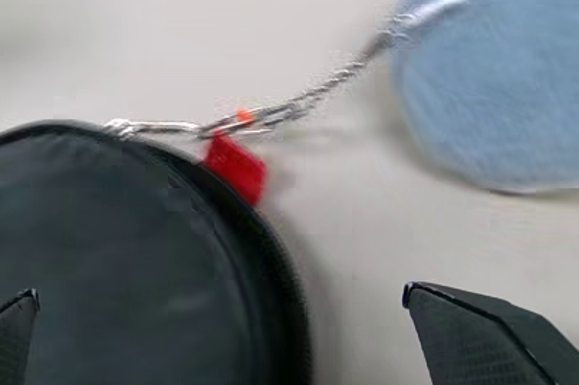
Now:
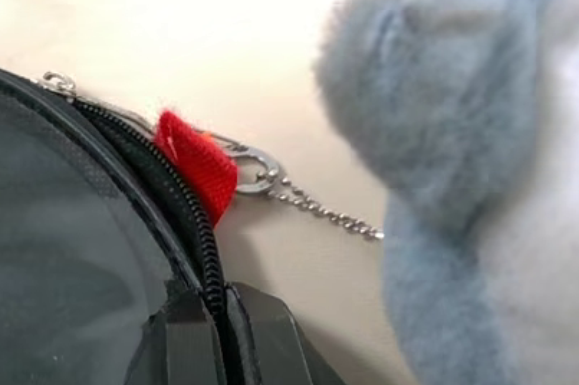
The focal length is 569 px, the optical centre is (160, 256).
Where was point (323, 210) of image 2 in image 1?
[142, 129]
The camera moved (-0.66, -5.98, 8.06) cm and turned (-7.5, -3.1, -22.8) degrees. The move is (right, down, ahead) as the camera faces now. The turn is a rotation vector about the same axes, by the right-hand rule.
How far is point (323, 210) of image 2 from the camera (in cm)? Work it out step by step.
In image 1: (142, 129)
Lens distortion: small
With the camera's turn undone = (142, 129) rotated by (7.5, 3.1, 22.8) degrees = (240, 59)
Shift in y = 59 - 210 = -151 px
Pixels from centre = 59 - 256 = -197 px
Depth = (focal length * move down - pixels from centre * move ahead) / shift = (569 * (-5.98) - (-197) * 8.06) / (-151) = (-3402.62 - (-1587.82)) / (-151) = -1814.8 / (-151) = 12.0 cm
